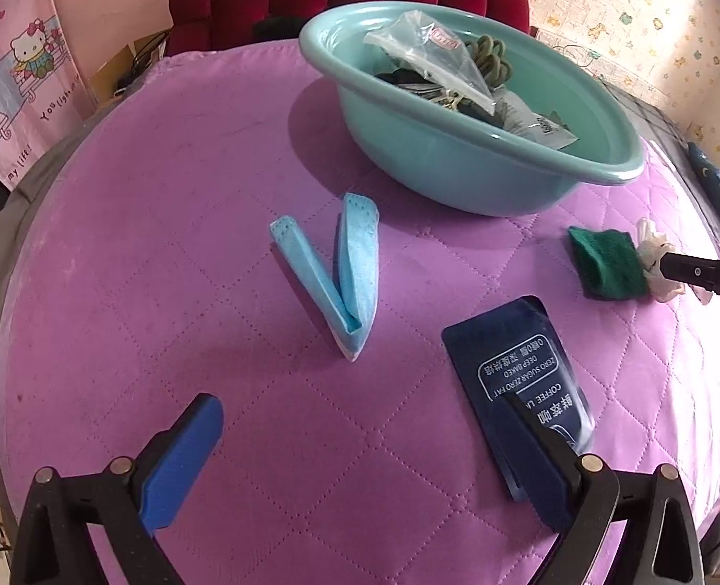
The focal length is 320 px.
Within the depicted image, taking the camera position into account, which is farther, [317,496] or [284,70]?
[284,70]

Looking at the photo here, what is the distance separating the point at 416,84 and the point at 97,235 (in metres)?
0.271

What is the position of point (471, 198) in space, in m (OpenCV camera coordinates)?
(0.070, -0.059, 0.187)

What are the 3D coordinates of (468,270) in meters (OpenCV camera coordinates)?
(0.070, -0.015, 0.200)

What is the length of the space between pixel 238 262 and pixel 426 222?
0.127m

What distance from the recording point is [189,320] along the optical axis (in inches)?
6.61

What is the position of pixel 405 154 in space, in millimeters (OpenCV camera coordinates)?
(27, -81, 176)

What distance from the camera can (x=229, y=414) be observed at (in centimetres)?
14.9

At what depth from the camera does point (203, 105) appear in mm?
257

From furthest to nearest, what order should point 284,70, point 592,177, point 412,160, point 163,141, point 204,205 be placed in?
point 284,70 → point 163,141 → point 204,205 → point 412,160 → point 592,177

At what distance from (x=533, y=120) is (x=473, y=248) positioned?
11.8 centimetres

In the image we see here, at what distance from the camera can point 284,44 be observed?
0.330 m

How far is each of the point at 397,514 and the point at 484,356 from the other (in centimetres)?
10.0

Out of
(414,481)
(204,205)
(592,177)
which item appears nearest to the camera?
(592,177)

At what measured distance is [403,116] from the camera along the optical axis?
127 millimetres

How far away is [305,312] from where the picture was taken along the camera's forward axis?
17.8cm

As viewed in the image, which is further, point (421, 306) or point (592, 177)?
point (421, 306)

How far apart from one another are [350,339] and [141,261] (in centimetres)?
15.4

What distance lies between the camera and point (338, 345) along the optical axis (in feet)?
0.529

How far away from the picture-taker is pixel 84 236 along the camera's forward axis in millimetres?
182

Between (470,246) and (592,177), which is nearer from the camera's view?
(592,177)

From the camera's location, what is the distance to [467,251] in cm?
20.7

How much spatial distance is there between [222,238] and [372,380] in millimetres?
129
